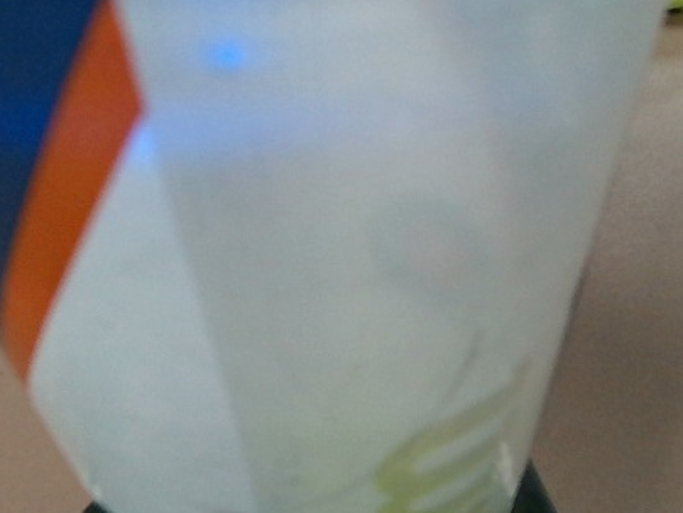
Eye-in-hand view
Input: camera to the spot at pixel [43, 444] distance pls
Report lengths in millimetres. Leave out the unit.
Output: 248
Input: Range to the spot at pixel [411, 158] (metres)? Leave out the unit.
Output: 0.071
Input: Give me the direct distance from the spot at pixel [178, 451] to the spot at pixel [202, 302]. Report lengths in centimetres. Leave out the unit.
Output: 2.5
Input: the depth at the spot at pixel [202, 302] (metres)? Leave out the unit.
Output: 0.071
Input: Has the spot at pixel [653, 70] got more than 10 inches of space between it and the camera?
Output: Yes
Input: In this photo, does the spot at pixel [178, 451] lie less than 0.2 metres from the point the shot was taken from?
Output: Yes
